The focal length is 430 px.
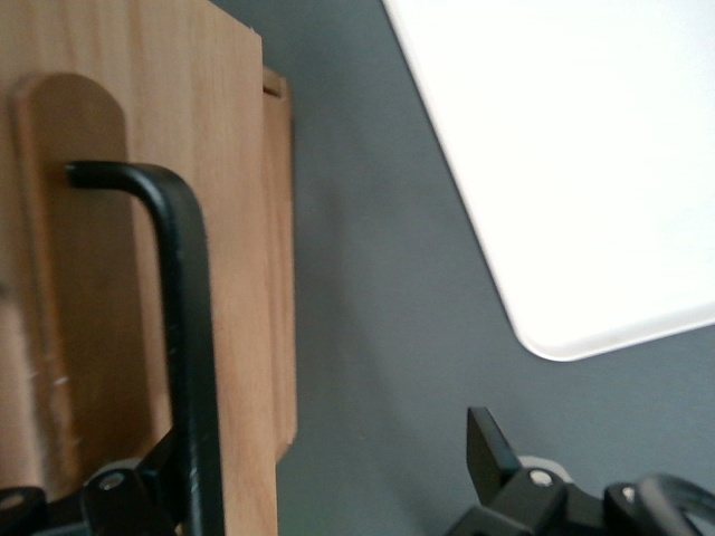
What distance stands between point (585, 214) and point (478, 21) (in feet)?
0.56

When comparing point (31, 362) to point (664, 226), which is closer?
point (31, 362)

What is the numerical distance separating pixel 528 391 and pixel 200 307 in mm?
334

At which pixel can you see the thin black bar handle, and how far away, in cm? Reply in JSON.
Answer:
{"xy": [184, 334], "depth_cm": 10.8}

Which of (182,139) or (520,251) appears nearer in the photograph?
(182,139)

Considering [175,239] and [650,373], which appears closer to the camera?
[175,239]

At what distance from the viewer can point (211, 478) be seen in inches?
4.60

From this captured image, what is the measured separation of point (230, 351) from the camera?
0.18m

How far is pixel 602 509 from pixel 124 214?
0.516 ft

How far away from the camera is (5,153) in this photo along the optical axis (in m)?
0.11

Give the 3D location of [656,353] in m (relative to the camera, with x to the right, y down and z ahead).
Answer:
(0.231, 0.067, 0.336)

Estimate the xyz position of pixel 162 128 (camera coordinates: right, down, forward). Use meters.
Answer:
(-0.069, -0.049, 0.148)

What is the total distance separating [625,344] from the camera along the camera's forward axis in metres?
0.34

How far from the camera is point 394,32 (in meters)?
0.35

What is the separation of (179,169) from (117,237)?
0.03m

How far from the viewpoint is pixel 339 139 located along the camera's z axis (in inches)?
14.93

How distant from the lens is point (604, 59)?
0.31m

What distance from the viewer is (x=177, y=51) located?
0.15 meters
